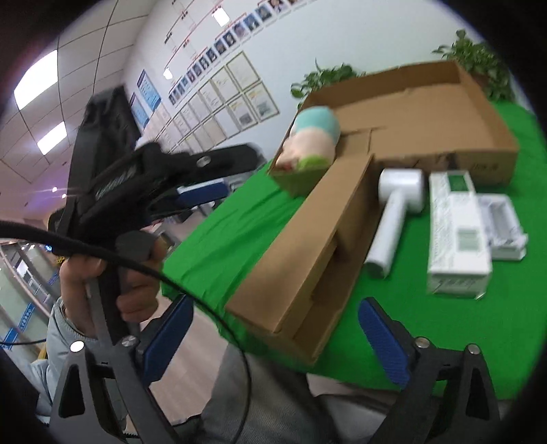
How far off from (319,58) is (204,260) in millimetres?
1233

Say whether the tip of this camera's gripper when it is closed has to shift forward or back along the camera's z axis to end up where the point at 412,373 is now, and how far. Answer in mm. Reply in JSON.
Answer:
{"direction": "back", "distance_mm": 80}

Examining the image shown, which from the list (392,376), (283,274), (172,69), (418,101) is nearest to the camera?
(392,376)

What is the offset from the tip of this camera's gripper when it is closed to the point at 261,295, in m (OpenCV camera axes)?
(-0.011, 0.010, 0.027)

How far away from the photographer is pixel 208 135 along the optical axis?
6.009ft

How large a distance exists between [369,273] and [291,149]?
0.247 meters

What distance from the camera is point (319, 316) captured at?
192 millimetres

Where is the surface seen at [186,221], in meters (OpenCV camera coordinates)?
(-1.282, -0.192, 2.910)

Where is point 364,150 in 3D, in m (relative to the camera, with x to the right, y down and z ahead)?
(0.164, -0.153, 0.336)

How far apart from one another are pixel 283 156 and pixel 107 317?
33.2cm

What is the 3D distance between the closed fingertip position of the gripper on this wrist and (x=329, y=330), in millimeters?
86

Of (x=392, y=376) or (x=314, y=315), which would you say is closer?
(x=392, y=376)

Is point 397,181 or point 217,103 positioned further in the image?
point 217,103

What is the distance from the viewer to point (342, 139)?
39.0 cm

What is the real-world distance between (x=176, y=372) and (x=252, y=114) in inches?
75.75

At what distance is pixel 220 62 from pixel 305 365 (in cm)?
179.9

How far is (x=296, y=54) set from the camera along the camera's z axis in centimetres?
92.1

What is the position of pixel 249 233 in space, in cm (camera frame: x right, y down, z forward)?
(-4.6, -0.2, 39.3)

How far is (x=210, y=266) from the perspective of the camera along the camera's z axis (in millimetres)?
376

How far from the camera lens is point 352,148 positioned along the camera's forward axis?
1.172ft

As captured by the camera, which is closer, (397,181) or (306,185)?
(397,181)

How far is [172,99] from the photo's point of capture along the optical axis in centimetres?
167.4

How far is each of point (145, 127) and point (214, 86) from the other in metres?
1.617

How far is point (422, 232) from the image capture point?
0.200 metres

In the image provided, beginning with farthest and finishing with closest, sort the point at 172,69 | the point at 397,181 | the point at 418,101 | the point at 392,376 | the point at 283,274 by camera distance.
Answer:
the point at 172,69 → the point at 418,101 → the point at 397,181 → the point at 283,274 → the point at 392,376

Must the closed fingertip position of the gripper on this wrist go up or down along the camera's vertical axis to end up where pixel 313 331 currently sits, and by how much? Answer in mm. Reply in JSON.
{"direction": "down", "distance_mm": 55}

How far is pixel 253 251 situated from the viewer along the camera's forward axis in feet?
1.135
